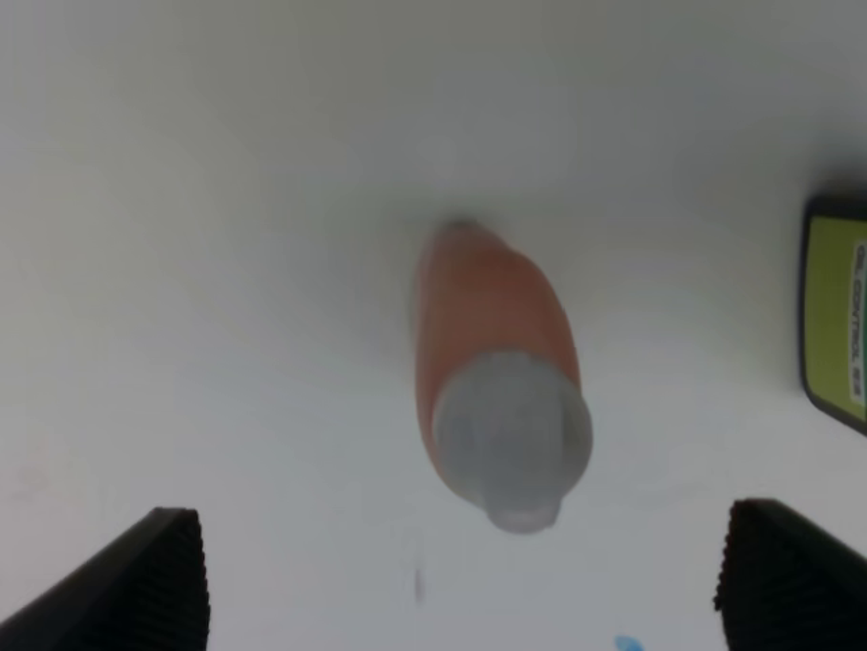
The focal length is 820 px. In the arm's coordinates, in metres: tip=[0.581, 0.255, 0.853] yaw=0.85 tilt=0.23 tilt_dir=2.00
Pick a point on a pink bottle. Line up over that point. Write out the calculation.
Pink bottle: at (495, 360)
Spot straight below the gripper: (458, 511)
Error right in the image ≈ 0.008 m
Error up in the image ≈ 0.023 m
Image right, in the arm's axes = (cos(yaw), sin(yaw)) = (cos(0.85), sin(0.85)) = (0.660, 0.751)
Image up, in the arm's axes = (-sin(yaw), cos(yaw)) = (-0.751, 0.660)
Move = error right × image right + error up × image up = 0.008 × (0.660, 0.751) + 0.023 × (-0.751, 0.660) = (-0.012, 0.021) m
New position = tip + move = (0.581, 0.255) + (-0.012, 0.021) = (0.569, 0.276) m
Length of the move = √((-0.012)² + 0.021²) = 0.024 m
Lined up already (within 0.02 m)? 0.024 ≥ 0.02, so no
